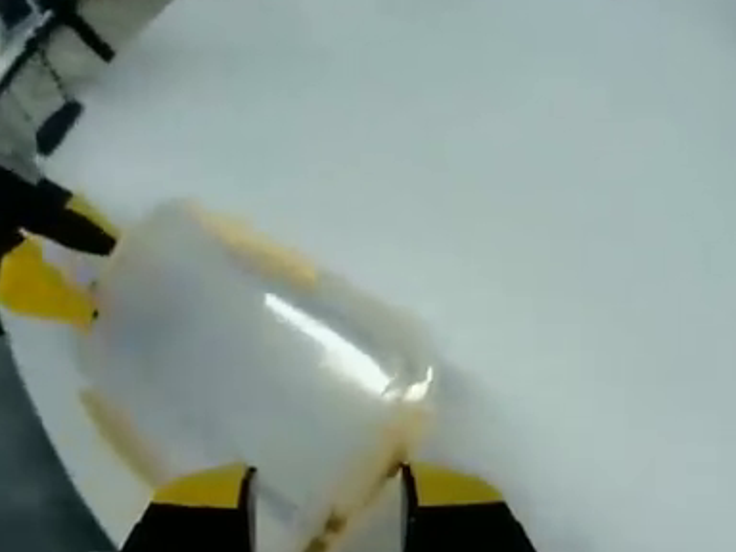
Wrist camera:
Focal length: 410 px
Which is closer: the point at (403, 211), the point at (403, 361)?
the point at (403, 361)
If you measured straight from the point at (298, 380) to the point at (403, 361) with a ruler, what would you get? (in centimeters)
5.9 centimeters
Estimate depth: the point at (472, 255). (in centimeters)
21.7 centimeters
Checking: how far is the point at (246, 146) from my camera right now? (in centimeters)
30.3 centimeters
Say the depth of the point at (14, 171). (in centimeters)
15.4 centimeters
Which is closer to where the photo was taken from, the point at (298, 380) or the point at (397, 188)?
the point at (298, 380)
From the point at (397, 188), how far is the point at (403, 211)? (in centimeters)
1.8 centimeters
Estimate how far the point at (14, 171) lies from the point at (246, 146) in the physical scene. (in centimeters)
18.3 centimeters
